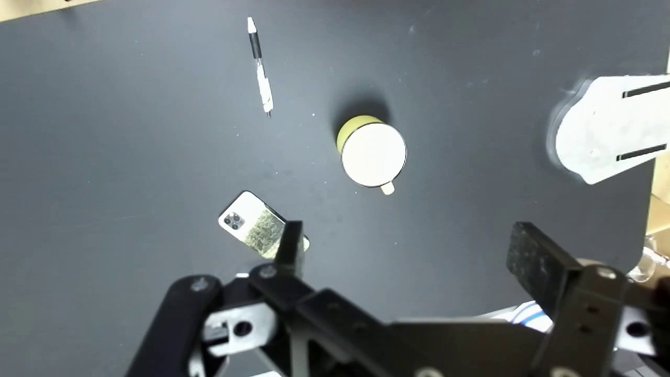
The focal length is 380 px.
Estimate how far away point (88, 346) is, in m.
0.70
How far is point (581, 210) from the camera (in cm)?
74.0
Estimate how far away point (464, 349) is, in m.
0.09
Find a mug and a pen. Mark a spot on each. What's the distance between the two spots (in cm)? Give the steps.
Mug: at (370, 142), depth ≈ 53.5 cm
Pen: at (264, 82), depth ≈ 57.1 cm
Offset in the image plane ≈ 18.1 cm
Depth offset = 57.1 - 53.5 = 3.6 cm
Total distance = sqrt(offset in the image plane^2 + depth offset^2) = sqrt(18.1^2 + 3.6^2) = 18.5 cm
